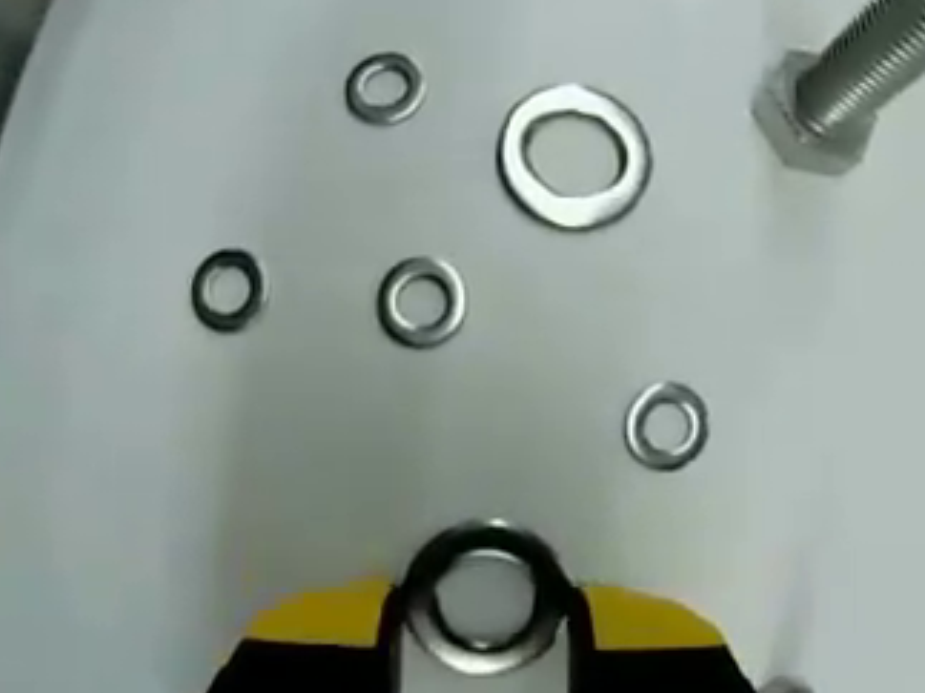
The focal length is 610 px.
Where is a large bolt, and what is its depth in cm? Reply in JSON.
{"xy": [820, 104], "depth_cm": 11.5}
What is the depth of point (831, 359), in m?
0.126
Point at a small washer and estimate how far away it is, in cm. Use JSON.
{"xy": [665, 396], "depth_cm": 12.6}
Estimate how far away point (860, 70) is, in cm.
9.8
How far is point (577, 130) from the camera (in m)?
0.134
